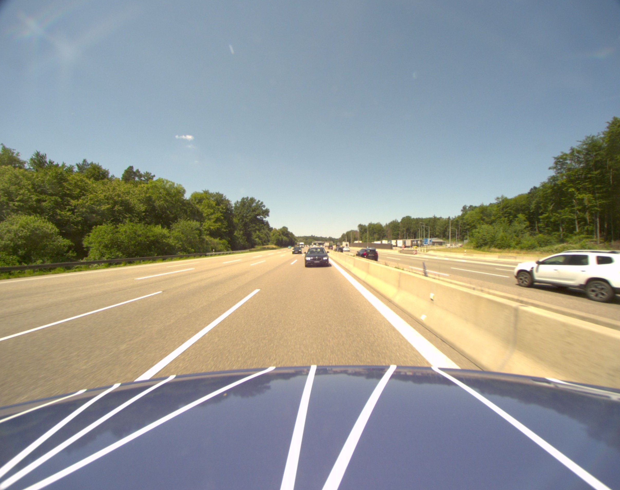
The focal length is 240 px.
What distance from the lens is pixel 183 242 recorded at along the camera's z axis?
4361cm

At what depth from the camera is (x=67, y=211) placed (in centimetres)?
3274

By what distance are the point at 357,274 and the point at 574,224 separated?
91713 mm

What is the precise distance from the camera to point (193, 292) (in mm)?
9162

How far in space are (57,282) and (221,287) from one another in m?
11.2

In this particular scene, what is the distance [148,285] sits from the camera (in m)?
11.1

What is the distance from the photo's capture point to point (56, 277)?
16023 millimetres

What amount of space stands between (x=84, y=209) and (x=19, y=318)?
39.2m

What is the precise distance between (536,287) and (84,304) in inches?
711

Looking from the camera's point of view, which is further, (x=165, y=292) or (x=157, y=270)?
(x=157, y=270)

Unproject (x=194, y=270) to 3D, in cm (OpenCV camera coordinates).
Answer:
(-856, 194, 1763)

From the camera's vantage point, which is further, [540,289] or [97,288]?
[97,288]

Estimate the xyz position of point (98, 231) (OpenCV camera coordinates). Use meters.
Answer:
(-27.23, -1.69, 30.75)

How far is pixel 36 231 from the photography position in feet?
70.7

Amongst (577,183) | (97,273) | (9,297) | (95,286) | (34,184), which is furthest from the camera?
(577,183)

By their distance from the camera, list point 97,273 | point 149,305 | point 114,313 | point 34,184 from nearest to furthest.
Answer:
point 114,313 → point 149,305 → point 97,273 → point 34,184

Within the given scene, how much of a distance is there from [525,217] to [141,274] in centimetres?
8374

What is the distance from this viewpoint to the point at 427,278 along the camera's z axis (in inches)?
498

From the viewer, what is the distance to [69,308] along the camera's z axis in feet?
23.5

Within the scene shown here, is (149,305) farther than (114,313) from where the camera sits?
Yes

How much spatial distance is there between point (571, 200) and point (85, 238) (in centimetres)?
11220

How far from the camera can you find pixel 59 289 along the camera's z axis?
10.9m

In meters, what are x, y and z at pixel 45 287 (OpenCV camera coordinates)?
(-12.89, 2.07, 11.66)
